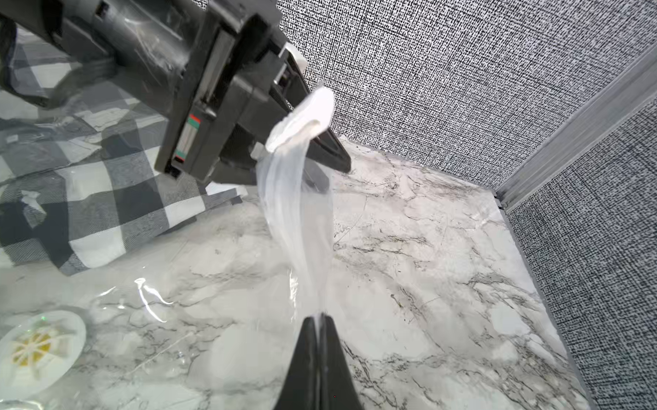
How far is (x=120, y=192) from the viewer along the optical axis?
23.8cm

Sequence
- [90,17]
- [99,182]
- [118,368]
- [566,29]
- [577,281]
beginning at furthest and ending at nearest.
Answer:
1. [577,281]
2. [566,29]
3. [99,182]
4. [118,368]
5. [90,17]

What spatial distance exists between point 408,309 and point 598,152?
0.41m

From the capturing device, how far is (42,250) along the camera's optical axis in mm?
200

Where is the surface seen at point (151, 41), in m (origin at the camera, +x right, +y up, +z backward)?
(-0.076, 0.066, -0.099)

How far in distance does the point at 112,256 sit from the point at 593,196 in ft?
2.17

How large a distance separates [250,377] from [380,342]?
0.448 ft

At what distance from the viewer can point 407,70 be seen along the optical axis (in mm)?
435

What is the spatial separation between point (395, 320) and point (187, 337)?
220mm

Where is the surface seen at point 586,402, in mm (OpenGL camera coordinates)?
(295, -211, -304)

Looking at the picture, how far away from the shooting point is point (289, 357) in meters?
0.24

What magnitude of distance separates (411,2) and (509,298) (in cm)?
43.6

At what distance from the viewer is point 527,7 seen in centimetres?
35.3

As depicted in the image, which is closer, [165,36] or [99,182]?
[165,36]

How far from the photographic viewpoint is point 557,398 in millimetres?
297

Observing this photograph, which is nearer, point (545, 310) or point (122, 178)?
point (122, 178)

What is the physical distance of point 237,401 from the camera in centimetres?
20.9

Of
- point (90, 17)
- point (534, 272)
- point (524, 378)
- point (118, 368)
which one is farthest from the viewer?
point (534, 272)

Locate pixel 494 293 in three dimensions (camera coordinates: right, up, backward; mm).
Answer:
(235, -116, -364)

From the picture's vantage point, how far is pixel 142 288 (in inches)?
9.22

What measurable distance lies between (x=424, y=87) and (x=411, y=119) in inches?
2.35

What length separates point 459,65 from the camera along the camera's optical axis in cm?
41.8

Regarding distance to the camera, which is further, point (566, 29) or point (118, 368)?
point (566, 29)
